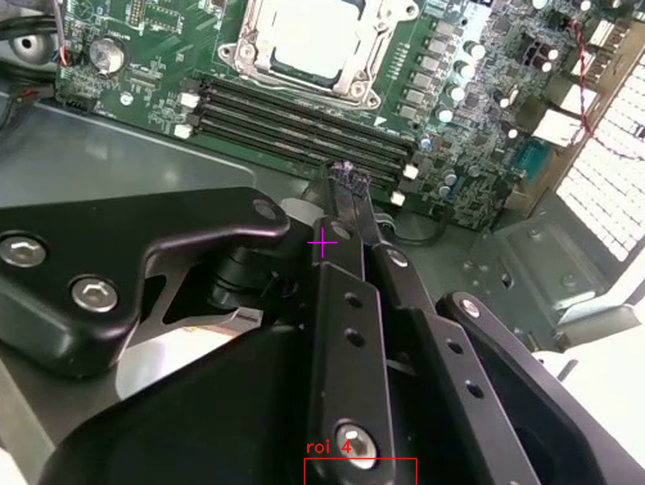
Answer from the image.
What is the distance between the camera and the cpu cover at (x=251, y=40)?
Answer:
0.291 meters.
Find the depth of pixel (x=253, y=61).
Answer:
0.296 meters.
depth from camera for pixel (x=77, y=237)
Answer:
0.080 meters.
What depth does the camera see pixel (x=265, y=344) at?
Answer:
0.085 meters.
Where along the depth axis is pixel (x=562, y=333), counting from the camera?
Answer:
0.234 meters.
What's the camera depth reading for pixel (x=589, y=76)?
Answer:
0.294 meters.
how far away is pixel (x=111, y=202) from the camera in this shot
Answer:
0.091 meters.
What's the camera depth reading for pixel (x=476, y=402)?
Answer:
0.082 meters.
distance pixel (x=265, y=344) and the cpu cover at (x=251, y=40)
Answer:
0.248 meters.
